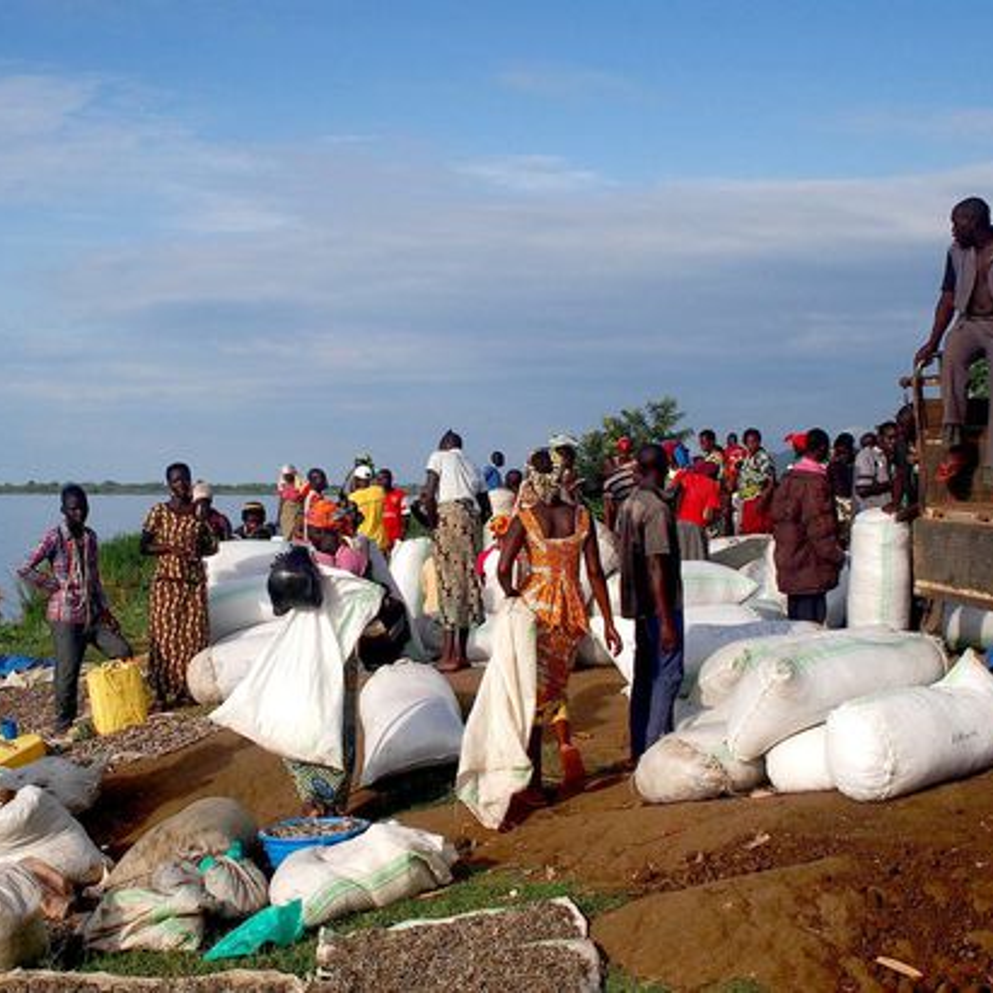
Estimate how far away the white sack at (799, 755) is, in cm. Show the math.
Endpoints: (805, 730), (804, 793)
Actual span ≈ 25.7 cm
Apparent span = sqrt((805 - 804)^2 + (793 - 730)^2) = 63 px
Focal length ≈ 1480 px
Depth = focal length * actual span / apparent span = 1480 * 25.7 / 63 = 603.7 cm
